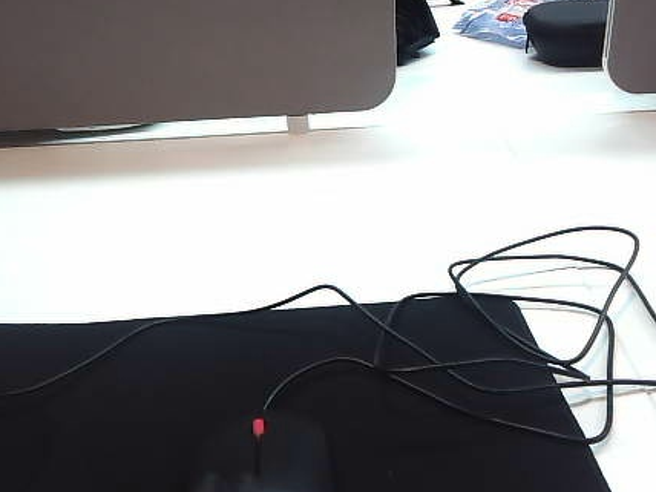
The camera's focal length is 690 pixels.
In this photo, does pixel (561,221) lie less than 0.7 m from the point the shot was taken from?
Yes.
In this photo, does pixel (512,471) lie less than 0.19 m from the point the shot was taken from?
No.
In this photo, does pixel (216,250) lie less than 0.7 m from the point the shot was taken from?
Yes.
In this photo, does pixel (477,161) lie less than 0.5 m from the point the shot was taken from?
No.
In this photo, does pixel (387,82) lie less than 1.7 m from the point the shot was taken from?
Yes.
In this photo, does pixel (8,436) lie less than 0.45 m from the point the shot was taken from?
Yes.
